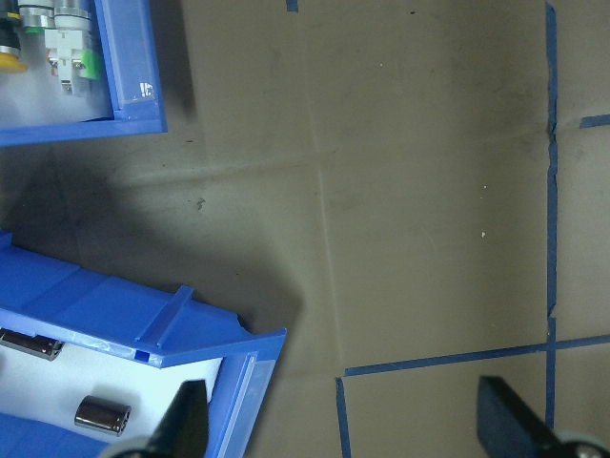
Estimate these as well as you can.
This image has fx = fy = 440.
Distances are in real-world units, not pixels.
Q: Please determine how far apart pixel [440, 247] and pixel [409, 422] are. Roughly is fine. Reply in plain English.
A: Just about 209 mm.
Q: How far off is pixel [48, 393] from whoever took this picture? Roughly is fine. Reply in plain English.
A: Approximately 465 mm.
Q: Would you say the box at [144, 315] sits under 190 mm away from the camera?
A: no
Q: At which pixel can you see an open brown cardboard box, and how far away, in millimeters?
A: I can't spot any open brown cardboard box.
